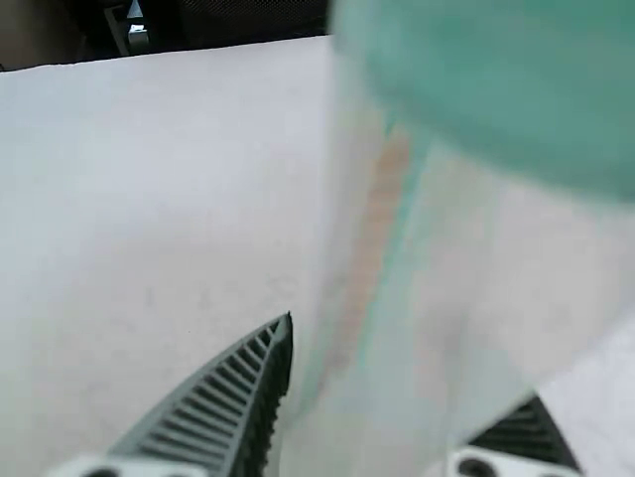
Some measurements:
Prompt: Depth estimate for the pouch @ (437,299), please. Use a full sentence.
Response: The photo places the pouch @ (437,299) at a depth of 0.205 meters.

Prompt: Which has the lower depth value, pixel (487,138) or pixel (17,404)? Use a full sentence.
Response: The nearer to the camera, of pixel (487,138) and pixel (17,404), is pixel (17,404).

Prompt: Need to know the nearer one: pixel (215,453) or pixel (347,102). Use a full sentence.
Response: Looking at pixel (215,453) and pixel (347,102), the camera sits closer to pixel (215,453).

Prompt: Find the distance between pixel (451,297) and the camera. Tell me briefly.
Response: Pixel (451,297) lies at roughly 0.207 meters from the camera.

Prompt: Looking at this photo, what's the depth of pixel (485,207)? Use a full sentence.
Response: Relative to the camera, pixel (485,207) sits at a depth of 0.231 meters.

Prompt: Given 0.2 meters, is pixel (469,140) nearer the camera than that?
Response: no

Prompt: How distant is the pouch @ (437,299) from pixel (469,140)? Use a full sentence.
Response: The real-world distance between pixel (469,140) and the pouch @ (437,299) is approximately 0.089 meters.

